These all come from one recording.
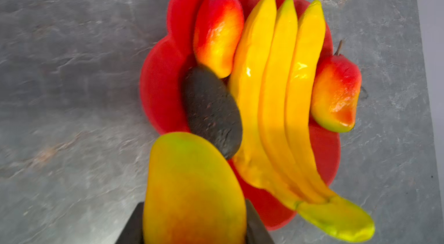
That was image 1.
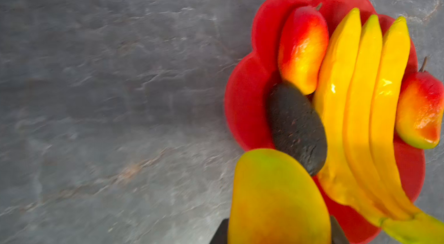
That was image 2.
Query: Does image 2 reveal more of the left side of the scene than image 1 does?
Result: yes
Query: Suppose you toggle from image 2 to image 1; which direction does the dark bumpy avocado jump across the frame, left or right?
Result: left
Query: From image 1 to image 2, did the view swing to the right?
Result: no
